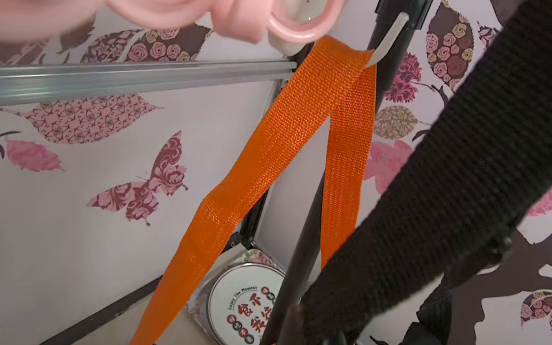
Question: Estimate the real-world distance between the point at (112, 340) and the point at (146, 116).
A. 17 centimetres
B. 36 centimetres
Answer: B. 36 centimetres

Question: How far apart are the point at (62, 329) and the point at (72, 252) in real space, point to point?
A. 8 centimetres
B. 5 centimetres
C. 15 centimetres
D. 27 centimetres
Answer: C. 15 centimetres

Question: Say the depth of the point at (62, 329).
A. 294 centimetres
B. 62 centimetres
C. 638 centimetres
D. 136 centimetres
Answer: B. 62 centimetres

